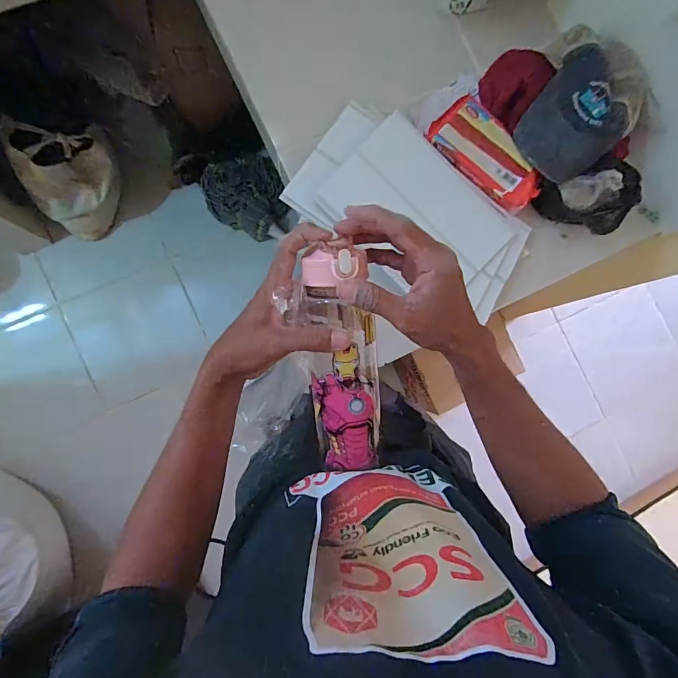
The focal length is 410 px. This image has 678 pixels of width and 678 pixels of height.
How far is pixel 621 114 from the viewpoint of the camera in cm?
60.9

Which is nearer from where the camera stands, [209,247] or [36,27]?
[36,27]

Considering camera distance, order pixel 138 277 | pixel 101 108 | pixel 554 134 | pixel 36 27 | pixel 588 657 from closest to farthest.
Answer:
pixel 588 657
pixel 554 134
pixel 36 27
pixel 101 108
pixel 138 277

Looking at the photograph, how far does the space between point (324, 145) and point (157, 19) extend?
77.6 centimetres

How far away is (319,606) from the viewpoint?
0.24 m

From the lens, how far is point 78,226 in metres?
1.28

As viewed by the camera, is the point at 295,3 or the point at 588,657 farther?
the point at 295,3

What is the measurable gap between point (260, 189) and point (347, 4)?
2.466 feet

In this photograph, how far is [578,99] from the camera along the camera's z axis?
2.051 ft

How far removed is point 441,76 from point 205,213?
3.080ft

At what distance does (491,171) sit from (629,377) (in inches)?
47.98

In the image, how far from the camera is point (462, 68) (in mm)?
722

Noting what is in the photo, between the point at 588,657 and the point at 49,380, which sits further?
the point at 49,380

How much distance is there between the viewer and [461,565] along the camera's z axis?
26.8cm

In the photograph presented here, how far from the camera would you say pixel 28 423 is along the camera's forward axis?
4.780 ft

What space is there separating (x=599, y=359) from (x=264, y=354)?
151.4 centimetres

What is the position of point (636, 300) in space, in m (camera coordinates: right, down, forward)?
(1.076, -0.140, 1.488)

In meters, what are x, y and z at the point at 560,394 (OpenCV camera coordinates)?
(0.840, 0.209, 1.567)

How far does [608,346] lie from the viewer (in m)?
1.49

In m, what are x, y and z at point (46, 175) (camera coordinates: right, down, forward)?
(-0.786, -0.440, 1.103)

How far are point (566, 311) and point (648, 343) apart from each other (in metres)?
0.31

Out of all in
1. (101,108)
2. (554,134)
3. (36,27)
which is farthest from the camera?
(101,108)

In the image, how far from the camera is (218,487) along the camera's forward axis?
0.41 meters
